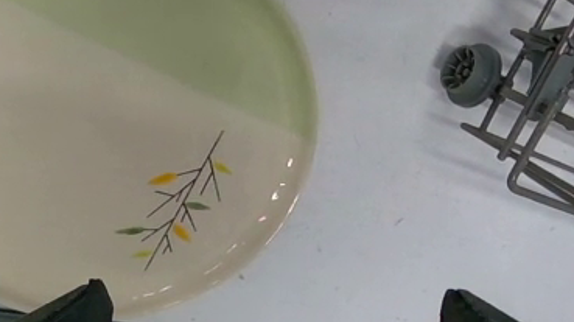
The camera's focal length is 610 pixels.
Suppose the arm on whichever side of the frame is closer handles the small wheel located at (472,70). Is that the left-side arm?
no

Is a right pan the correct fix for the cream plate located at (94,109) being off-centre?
no

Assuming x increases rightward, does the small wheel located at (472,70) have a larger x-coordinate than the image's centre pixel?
yes

